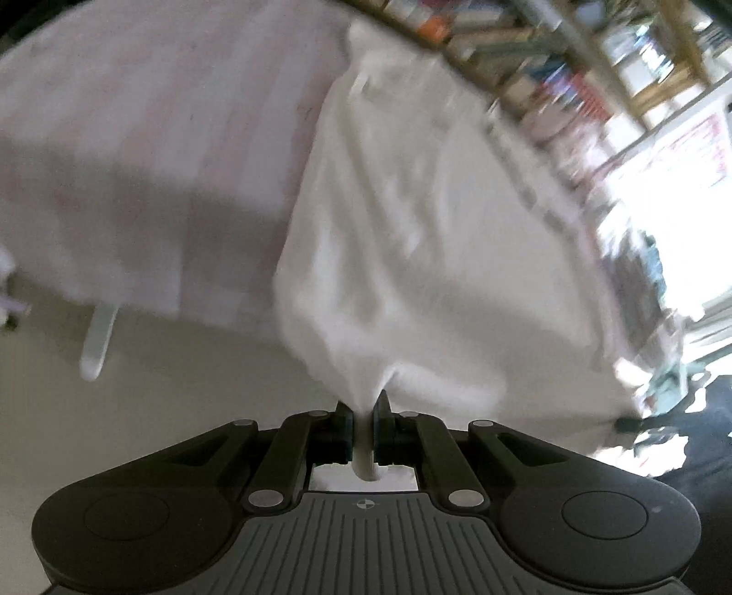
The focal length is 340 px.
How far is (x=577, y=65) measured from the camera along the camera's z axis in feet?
1.868

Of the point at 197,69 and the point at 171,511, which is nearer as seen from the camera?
the point at 171,511

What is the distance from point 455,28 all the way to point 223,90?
628 mm

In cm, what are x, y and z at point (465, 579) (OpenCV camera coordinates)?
(1.5, 4.1, 3.9)

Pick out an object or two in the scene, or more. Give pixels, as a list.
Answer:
- cream shirt (412, 220)

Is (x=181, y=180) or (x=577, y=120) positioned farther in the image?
(x=577, y=120)

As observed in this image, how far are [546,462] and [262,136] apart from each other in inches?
9.89

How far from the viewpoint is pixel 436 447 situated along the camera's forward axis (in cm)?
8.2

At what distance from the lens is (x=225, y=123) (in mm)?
200

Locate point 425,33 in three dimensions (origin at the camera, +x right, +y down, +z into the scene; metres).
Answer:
(0.117, -0.560, 0.503)

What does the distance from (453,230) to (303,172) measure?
0.123 meters

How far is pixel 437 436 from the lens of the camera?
8.9cm

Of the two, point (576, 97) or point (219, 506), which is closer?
point (219, 506)

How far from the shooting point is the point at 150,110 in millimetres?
168

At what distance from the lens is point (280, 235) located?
19.5 cm

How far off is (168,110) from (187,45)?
0.114 metres

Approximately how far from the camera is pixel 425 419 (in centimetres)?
10.1

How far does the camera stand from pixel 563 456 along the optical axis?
7.1cm
